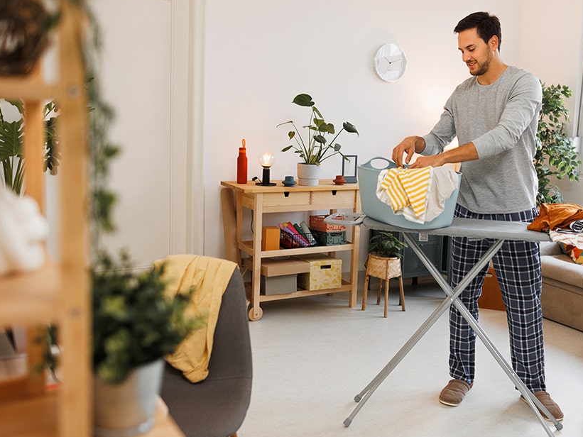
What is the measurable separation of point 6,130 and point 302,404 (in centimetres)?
193

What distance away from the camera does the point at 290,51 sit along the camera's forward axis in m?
4.78

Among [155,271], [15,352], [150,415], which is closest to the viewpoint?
[150,415]

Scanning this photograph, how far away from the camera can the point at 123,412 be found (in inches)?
40.5

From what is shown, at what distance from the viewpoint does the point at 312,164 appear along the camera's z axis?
14.9ft

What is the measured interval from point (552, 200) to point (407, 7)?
190cm

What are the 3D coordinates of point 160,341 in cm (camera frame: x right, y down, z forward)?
(-20, 19, 102)

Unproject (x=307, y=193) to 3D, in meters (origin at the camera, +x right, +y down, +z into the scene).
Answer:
(0.11, -0.17, 4.41)

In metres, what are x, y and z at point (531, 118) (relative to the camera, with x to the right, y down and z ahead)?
(1.03, -0.43, 2.79)

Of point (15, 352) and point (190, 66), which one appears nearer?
point (15, 352)

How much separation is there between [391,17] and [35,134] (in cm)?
439

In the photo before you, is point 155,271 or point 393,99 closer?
point 155,271

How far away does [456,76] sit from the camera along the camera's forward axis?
555 centimetres

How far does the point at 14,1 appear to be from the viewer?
85cm

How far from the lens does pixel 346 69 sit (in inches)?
198

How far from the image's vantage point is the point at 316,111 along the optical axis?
14.5ft

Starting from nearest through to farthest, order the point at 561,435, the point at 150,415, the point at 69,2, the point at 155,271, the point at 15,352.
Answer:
1. the point at 69,2
2. the point at 150,415
3. the point at 155,271
4. the point at 15,352
5. the point at 561,435

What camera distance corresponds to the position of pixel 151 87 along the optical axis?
14.5ft

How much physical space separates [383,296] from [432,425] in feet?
7.15

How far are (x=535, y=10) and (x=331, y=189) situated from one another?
282cm

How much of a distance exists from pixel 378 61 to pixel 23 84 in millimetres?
4511

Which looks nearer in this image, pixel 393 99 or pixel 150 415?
pixel 150 415

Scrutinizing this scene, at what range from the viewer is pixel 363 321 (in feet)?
14.3
